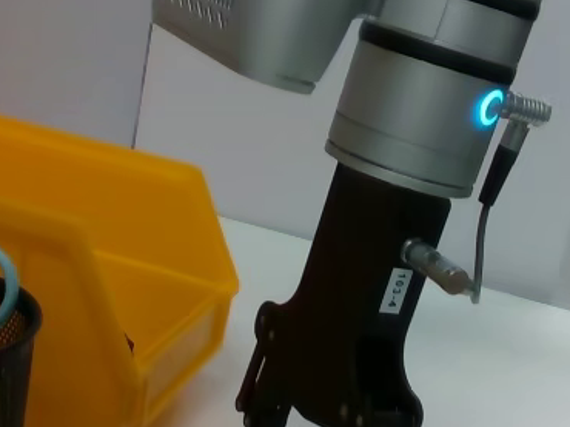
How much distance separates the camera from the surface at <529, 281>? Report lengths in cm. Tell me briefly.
The surface at <529, 281> has a depth from the camera of 80.9 centimetres.
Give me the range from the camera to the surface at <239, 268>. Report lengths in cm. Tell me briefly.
From where the picture was taken, the surface at <239, 268> is about 72.8 centimetres away.
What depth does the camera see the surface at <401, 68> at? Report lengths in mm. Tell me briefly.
The camera sees the surface at <401, 68> at a depth of 299 millimetres.
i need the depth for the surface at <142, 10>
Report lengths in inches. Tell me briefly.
Along the camera's viewing axis, the surface at <142, 10> is 32.5 inches out.
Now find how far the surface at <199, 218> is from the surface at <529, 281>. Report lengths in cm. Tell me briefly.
As the crow flies, the surface at <529, 281> to the surface at <199, 218> is 39.9 centimetres.
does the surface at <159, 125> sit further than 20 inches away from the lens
Yep.
